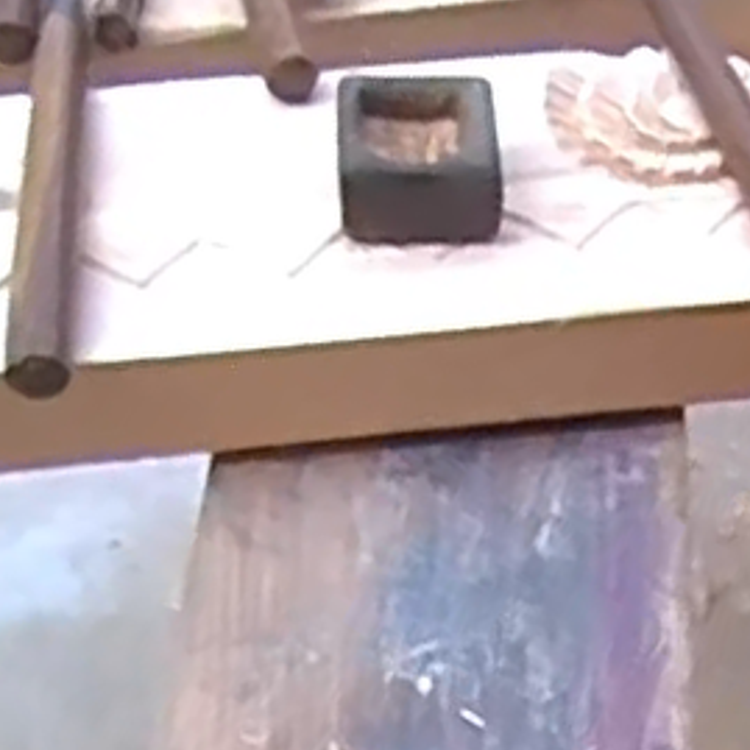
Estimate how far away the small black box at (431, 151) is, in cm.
52.1
